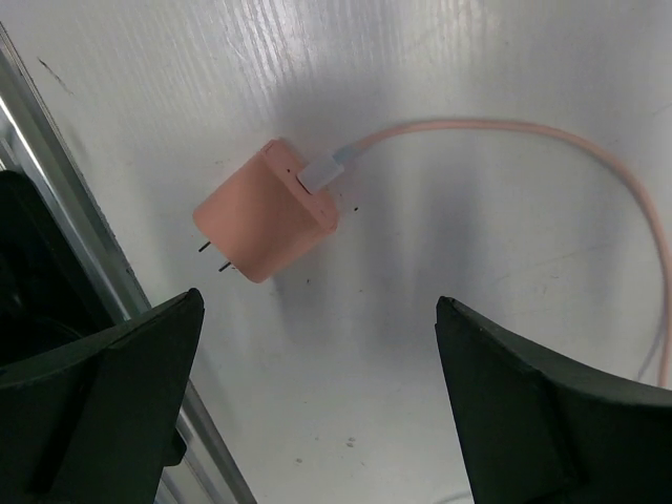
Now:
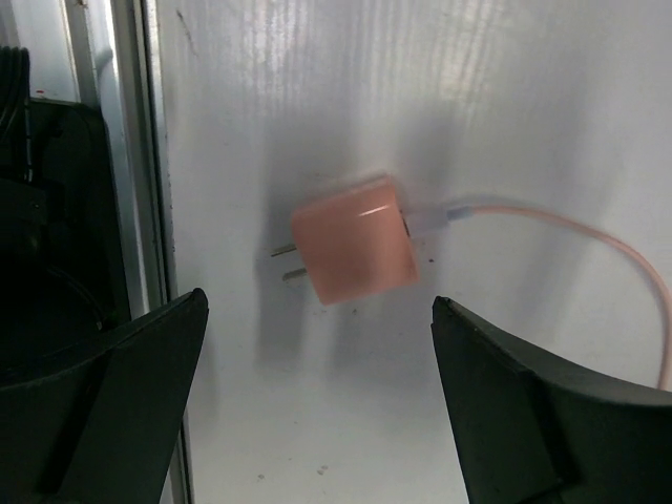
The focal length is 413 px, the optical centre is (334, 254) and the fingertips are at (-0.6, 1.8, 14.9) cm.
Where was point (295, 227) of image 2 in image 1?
[199, 222]
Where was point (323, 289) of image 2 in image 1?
[247, 269]
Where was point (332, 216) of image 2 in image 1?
[224, 199]
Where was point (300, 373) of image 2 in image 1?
[289, 353]
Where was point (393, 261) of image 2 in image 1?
[295, 222]
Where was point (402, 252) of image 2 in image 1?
[301, 210]
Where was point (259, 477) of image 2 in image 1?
[297, 461]
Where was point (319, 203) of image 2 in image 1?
[212, 192]
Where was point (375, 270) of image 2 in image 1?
[281, 236]
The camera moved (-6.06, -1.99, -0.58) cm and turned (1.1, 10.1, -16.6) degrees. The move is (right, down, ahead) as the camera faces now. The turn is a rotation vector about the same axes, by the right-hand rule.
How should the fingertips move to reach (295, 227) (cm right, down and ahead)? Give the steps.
Same point in image 1: (199, 222)
Lens distortion: small
With the camera's turn undone = (199, 222) rotated by (-1.1, -10.1, 16.6) degrees = (129, 177)
Disparity in x = 129 − 295 = -166 px
Pixels from centre = 129 − 334 = -205 px
Depth = (focal length × move right − pixels from centre × move ahead) / disparity = (413 × (-6.06) − (-205) × (-0.58)) / (-166) = (-2502.78 − 118.9) / (-166) = -2621.68 / (-166) = 15.8 cm
Right of the camera = (x − centre x) × depth / focal length = (295 − 334) × 15.8 / 413 = -1.5 cm
Down from the camera = (y − centre y) × depth / focal length = (227 − 254) × 15.8 / 413 = -1.0 cm
From the fingertips = (right, down, depth) − fingertips = (-1.5, -1.0, 15.8) − (-0.6, 1.8, 14.9) = (-0.9, -2.8, 0.9) cm
Would the fingertips close on that exact spot? no
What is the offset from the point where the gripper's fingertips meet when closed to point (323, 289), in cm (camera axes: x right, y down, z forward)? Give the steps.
Same point in image 1: (247, 269)
Lens distortion: small
With the camera's turn undone = (247, 269) rotated by (-1.1, -10.1, 16.6) degrees = (166, 240)
Disparity in x = 166 − 323 = -157 px
Pixels from centre = 166 − 334 = -168 px
Depth = (focal length × move right − pixels from centre × move ahead) / disparity = (413 × (-6.06) − (-168) × (-0.58)) / (-157) = (-2502.78 − 97.44) / (-157) = -2600.22 / (-157) = 16.6 cm
Right of the camera = (x − centre x) × depth / focal length = (323 − 334) × 16.6 / 413 = -0.4 cm
Down from the camera = (y − centre y) × depth / focal length = (289 − 254) × 16.6 / 413 = 1.4 cm
From the fingertips = (right, down, depth) − fingertips = (-0.4, 1.4, 16.6) − (-0.6, 1.8, 14.9) = (0.2, -0.4, 1.7) cm
Would the fingertips close on that exact spot? maybe
